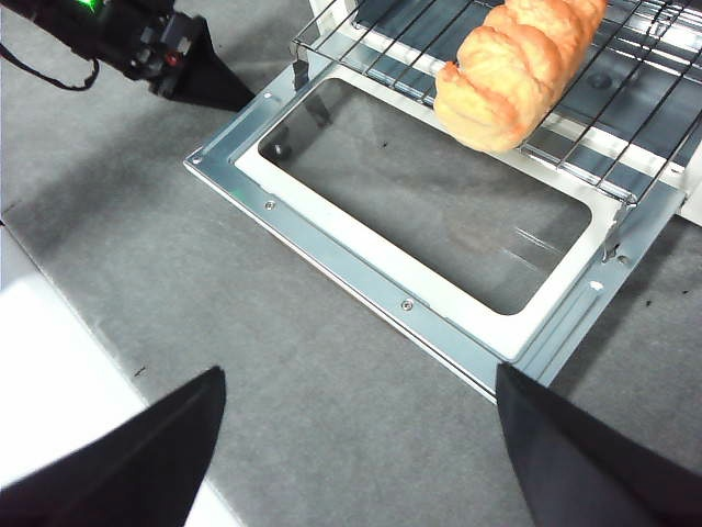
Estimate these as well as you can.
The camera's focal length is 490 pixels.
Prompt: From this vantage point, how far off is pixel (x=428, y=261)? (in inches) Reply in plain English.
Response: Pixel (x=428, y=261) sits 13.3 inches from the camera.

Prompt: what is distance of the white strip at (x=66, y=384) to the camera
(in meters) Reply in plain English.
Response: From where the picture was taken, the white strip at (x=66, y=384) is about 0.346 meters away.

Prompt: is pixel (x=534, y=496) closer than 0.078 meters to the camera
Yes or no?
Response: no

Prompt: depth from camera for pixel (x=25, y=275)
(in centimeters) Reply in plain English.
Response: Measured from the camera, pixel (x=25, y=275) is 39.6 centimeters away.

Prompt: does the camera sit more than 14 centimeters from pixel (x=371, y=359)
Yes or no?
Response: yes

